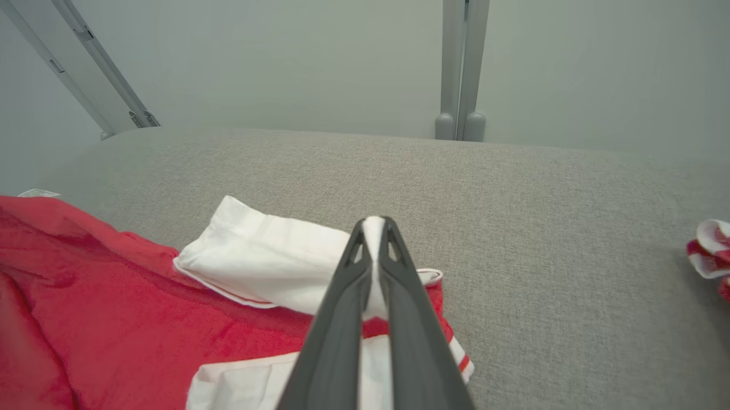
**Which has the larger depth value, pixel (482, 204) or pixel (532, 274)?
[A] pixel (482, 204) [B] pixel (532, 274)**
A

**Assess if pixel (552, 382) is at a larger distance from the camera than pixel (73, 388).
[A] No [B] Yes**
A

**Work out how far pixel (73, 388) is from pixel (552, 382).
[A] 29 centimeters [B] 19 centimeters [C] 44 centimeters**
A

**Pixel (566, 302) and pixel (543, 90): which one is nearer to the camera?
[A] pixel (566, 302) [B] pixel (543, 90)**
A

